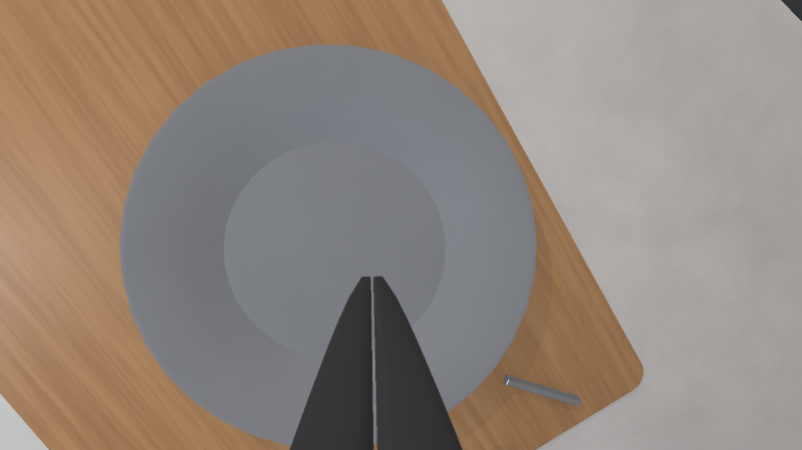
Say whether the plate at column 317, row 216 is less than 20 cm from the pincer tips.

Yep

How far must I translate sideways so my jaws align with the driver bit?

Right: 11.0 cm

Which one is closer to the fingertips here, the spot at column 311, row 65 or the spot at column 1, row 269?

The spot at column 311, row 65

Robot, how far are your fingertips from the spot at column 367, row 137?

10.3 cm

Question for the scene: gripper goes 4 cm ahead in its facing direction — is the driver bit still beyond it?

Nope

